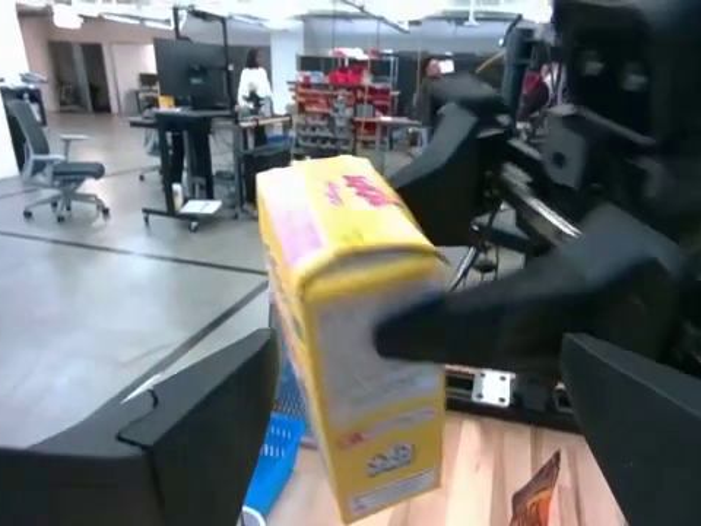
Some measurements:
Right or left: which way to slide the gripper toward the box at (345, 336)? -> left
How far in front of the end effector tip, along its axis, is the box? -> 0.6 inches
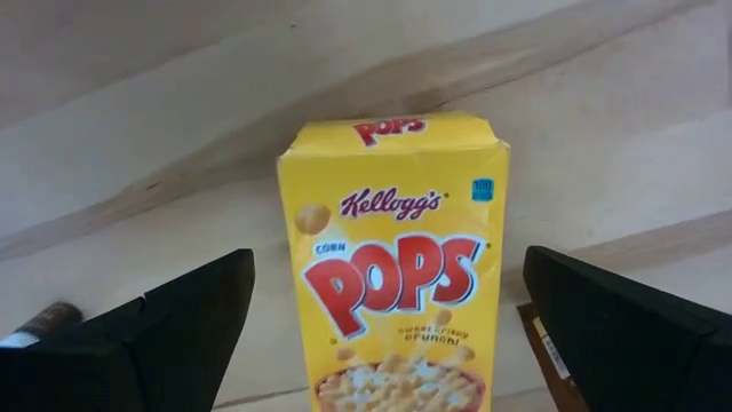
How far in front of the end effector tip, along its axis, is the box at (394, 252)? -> 0.7 inches
